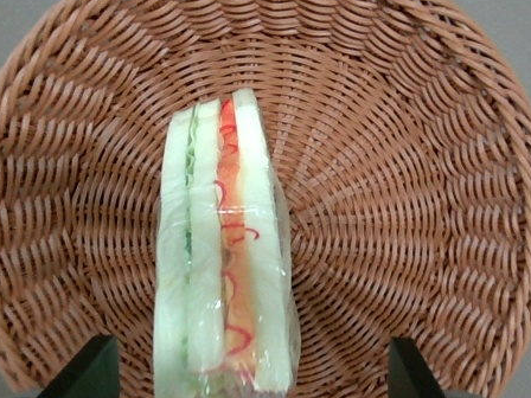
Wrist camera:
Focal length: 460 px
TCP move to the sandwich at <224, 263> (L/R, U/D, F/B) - 0.013 metres left / 0.025 metres up / 0.016 metres forward
